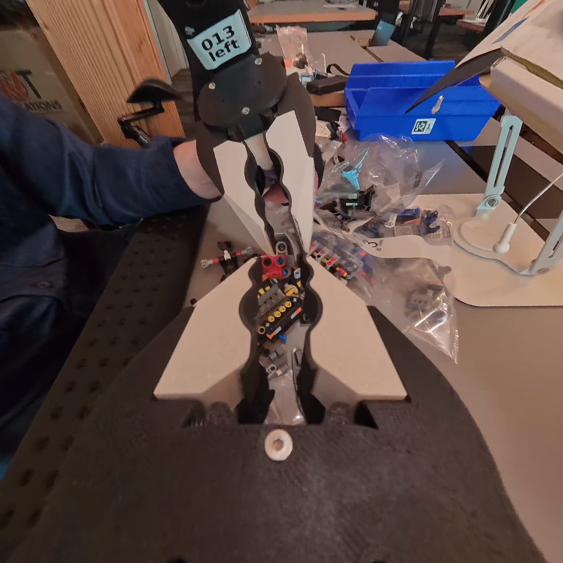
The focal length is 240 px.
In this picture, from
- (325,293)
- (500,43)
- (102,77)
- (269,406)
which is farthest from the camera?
(102,77)

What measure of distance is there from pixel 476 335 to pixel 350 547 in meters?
0.299

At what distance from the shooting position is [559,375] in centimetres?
23.1

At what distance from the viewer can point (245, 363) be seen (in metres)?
0.071

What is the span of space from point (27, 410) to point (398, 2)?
16.376 ft

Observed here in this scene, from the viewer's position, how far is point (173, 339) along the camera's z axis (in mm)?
78

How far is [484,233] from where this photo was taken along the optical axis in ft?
1.108

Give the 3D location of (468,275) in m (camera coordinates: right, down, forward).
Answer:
(0.240, -0.007, 0.304)

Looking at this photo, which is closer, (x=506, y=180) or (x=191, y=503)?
(x=191, y=503)

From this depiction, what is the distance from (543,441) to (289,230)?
13.60 inches

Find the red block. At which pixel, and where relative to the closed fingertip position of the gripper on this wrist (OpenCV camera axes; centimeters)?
(273, 264), offset (-0.6, 0.4, -0.3)

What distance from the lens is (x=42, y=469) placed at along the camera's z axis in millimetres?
179

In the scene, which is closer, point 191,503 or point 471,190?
point 191,503

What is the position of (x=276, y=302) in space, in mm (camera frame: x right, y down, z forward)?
(-5, 23, 260)

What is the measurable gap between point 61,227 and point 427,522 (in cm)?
74.6

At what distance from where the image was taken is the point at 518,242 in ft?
1.101

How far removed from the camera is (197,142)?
0.187 meters

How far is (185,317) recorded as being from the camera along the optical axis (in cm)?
8.8
